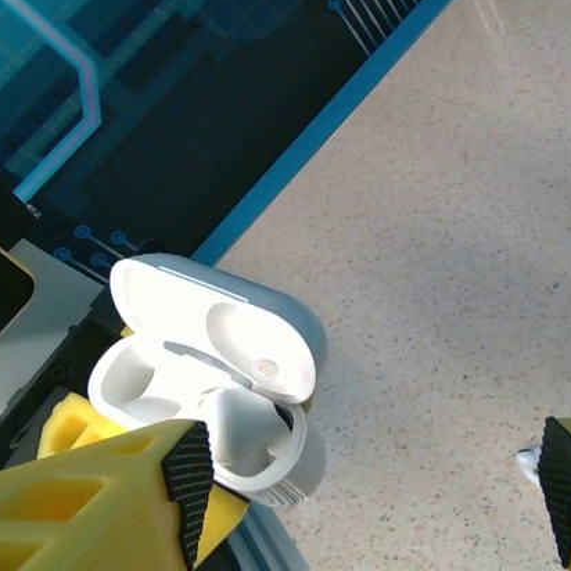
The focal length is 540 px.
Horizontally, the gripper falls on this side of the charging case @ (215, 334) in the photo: right
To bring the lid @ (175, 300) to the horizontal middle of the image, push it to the right.
